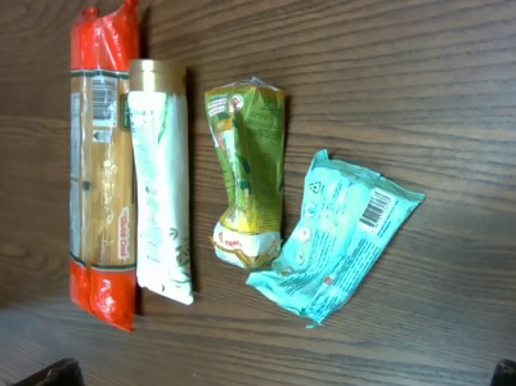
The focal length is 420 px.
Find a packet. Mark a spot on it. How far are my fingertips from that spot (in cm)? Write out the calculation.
Where the fingertips would meet: pixel (283, 383), depth ≈ 9.5 cm
Packet: pixel (358, 206), depth ≈ 28.9 cm
Forward = object depth − fingertip depth = 28.9 − 9.5 = 19.4 cm
Right of the fingertips ≈ 5.1 cm
Down from the fingertips ≈ -5.1 cm
Straight-line distance = √(forward² + right² + down²) = √(19.4² + 5.1² + (-5.1)²) = 20.7 cm
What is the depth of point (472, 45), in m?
0.269
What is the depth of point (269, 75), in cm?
33.8
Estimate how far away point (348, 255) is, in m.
0.295
